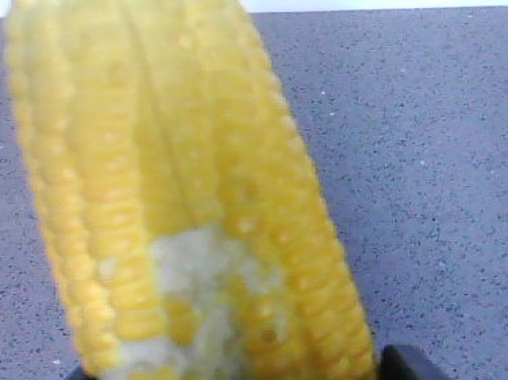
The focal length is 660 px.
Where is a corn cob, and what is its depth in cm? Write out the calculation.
Position in the image: (205, 286)
Edges: (61, 297), (328, 219)
Size in the image = √((328 − 61)² + (297 − 219)²) = 278 px
Real size ≈ 4.2 cm
Distance from the camera = focal length × real size / size in the image = 660 × 4.2 / 278 = 10.0 cm
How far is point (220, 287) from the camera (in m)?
0.09
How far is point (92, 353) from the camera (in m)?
0.10
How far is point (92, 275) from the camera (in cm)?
9.5
